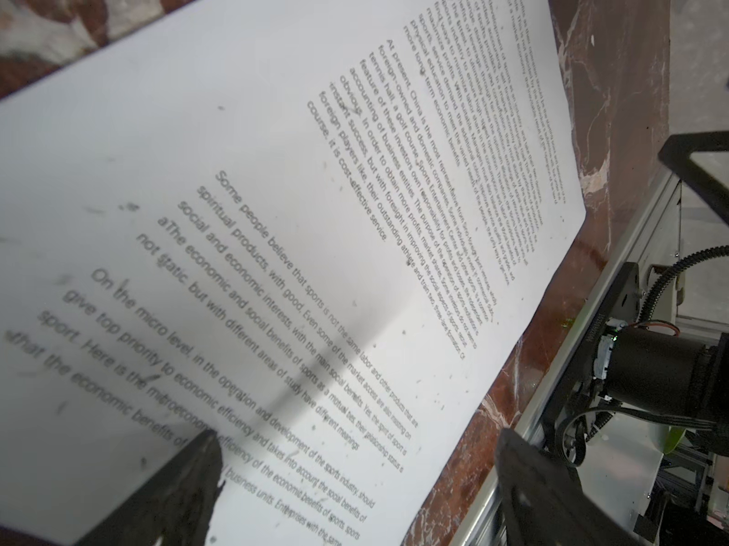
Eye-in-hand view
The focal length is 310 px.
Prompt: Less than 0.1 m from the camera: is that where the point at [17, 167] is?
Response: yes

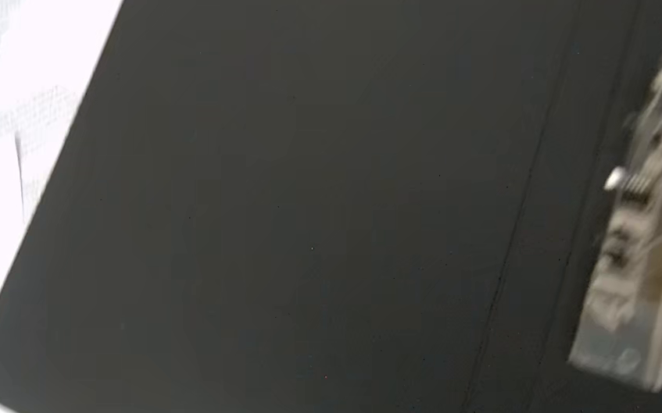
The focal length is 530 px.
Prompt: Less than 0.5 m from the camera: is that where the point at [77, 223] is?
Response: yes

